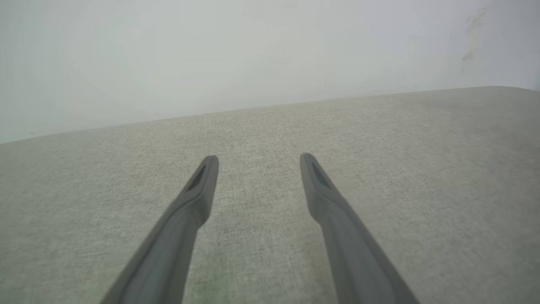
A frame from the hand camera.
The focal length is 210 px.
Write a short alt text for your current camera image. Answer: Two grey gripper fingers reach over an empty, textured surface with a pale backdrop.
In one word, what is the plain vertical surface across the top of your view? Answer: Wall
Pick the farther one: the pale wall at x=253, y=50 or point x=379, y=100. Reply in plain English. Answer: Depth comparison of the pale wall at x=253, y=50 and point x=379, y=100: the farther is the pale wall at x=253, y=50.
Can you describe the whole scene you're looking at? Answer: I see a flat, finely textured grey-beige surface stretching out in front of my two grey gripper fingers. Behind it is a pale, mostly bare background with a few faint marks at the upper right. There is nothing between my fingers, and no loose objects are lying on the surface.
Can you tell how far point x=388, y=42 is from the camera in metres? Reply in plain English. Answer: The depth of point x=388, y=42 is 0.489 meters.
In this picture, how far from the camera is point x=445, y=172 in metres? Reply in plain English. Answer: From the lens, point x=445, y=172 is about 0.166 meters away.
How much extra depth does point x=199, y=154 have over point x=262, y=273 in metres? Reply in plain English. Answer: Relative to the camera, point x=199, y=154 is deeper than point x=262, y=273 by 0.094 meters.
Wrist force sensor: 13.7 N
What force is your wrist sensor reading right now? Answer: My wrist force sensor is reading 13.7 N.
